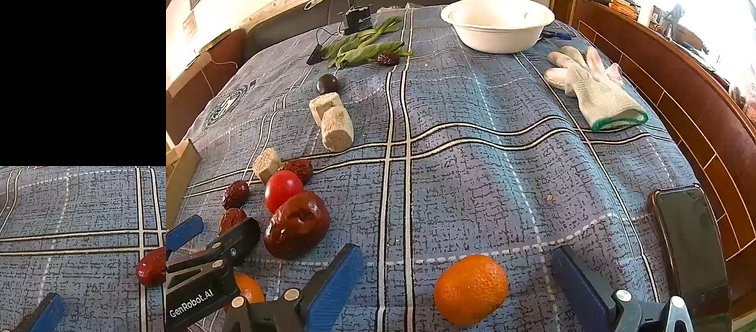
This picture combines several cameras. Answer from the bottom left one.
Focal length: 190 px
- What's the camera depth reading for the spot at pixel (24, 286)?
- approximately 13.7 cm
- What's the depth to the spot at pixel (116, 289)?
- approximately 11.7 cm
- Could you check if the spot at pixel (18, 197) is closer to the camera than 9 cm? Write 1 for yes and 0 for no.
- 0
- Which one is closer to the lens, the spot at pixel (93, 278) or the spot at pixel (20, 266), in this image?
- the spot at pixel (93, 278)
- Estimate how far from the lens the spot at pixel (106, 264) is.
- approximately 13.0 cm
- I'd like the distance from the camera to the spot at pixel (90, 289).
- approximately 12.1 cm
